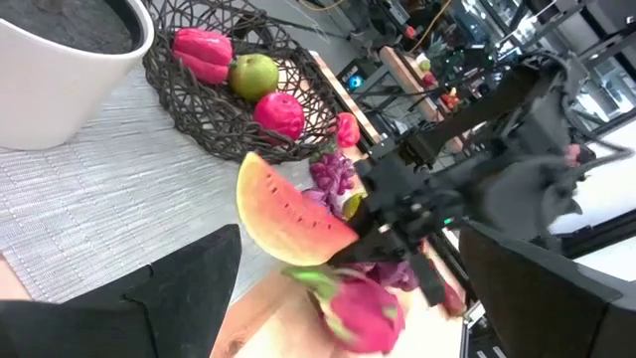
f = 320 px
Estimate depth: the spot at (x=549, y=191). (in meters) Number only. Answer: 0.266
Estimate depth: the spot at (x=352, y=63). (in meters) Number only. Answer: 2.675
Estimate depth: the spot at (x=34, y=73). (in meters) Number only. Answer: 0.208
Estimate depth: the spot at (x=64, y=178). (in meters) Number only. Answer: 0.284
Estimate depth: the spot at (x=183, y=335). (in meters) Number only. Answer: 0.071
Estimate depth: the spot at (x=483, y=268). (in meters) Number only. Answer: 0.092
